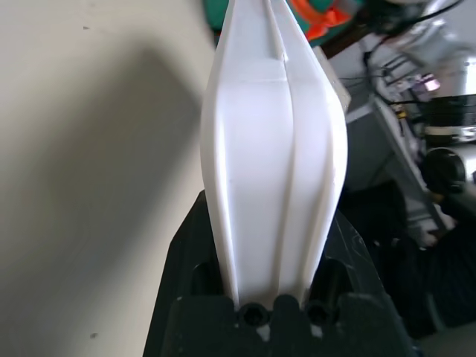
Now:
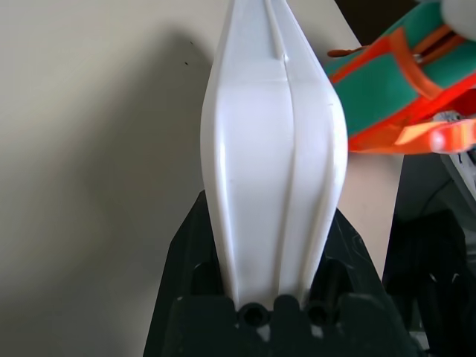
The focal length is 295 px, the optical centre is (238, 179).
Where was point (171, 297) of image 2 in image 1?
on the gripper
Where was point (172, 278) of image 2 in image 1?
on the gripper
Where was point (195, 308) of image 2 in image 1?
on the gripper
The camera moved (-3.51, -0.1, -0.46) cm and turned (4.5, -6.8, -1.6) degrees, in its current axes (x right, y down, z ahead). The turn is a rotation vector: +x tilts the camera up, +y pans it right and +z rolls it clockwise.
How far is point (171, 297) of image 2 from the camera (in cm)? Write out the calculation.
Same point in image 1: it moves with the camera, so can't triangulate
Depth ≈ 6.9 cm
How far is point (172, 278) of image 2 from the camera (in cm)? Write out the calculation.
Same point in image 1: it moves with the camera, so can't triangulate
Depth ≈ 7.3 cm
